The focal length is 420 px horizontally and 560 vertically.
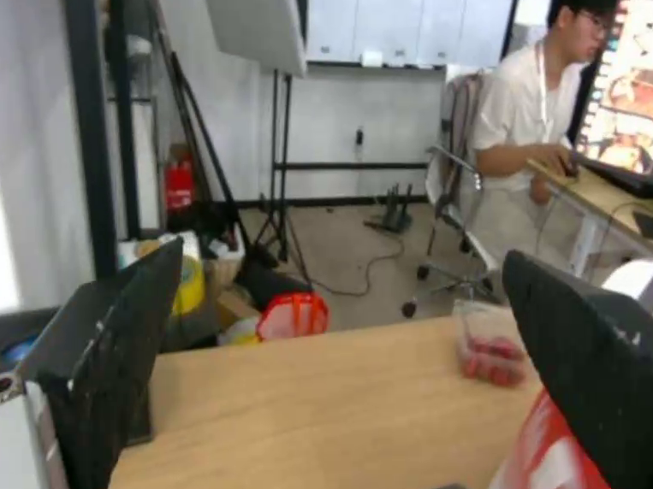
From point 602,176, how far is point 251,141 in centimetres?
197.3

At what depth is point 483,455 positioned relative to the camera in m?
0.58

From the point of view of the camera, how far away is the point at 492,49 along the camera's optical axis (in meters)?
3.25

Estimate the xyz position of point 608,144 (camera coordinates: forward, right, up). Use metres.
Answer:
(1.307, 0.852, 0.226)

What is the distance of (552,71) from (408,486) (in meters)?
1.87

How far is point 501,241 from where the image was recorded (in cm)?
192.8

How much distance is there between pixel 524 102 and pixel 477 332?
149.4cm

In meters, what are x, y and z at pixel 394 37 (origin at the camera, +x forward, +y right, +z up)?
(2.905, 0.452, 1.060)

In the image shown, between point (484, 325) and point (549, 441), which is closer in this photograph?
point (549, 441)

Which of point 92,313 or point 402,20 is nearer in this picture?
point 92,313

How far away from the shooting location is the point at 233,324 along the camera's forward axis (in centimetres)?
179.7

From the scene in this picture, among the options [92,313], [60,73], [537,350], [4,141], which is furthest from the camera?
[60,73]

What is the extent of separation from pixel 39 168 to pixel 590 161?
1.46 metres

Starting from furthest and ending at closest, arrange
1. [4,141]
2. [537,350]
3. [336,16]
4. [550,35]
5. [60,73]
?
[336,16] > [550,35] > [60,73] > [4,141] > [537,350]

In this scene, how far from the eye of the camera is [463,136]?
2111 mm

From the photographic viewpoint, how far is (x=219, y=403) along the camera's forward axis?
0.57m

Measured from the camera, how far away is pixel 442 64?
10.233 ft

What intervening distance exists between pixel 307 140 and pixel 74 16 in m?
2.60

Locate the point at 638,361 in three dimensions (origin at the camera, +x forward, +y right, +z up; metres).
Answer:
(0.082, 0.060, -0.017)

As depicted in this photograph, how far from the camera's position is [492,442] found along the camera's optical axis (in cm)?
59.9

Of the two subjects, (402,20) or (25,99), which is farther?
(402,20)

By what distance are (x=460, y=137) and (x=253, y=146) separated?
135.7 cm

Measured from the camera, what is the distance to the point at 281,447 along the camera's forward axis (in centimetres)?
53.7
